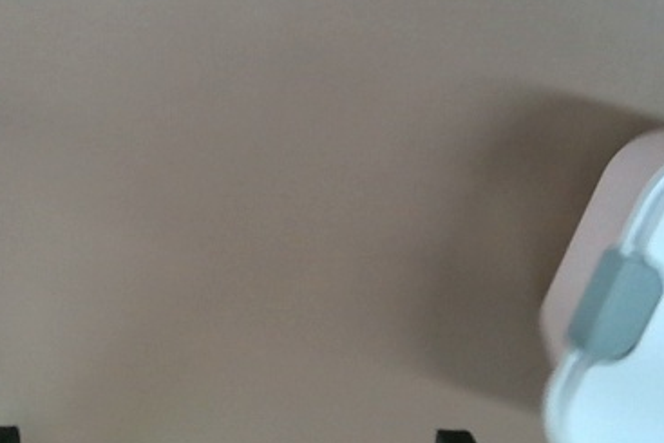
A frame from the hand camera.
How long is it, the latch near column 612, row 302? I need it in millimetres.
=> Approximately 69 millimetres.
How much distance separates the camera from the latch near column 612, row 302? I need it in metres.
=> Approximately 0.386 metres.
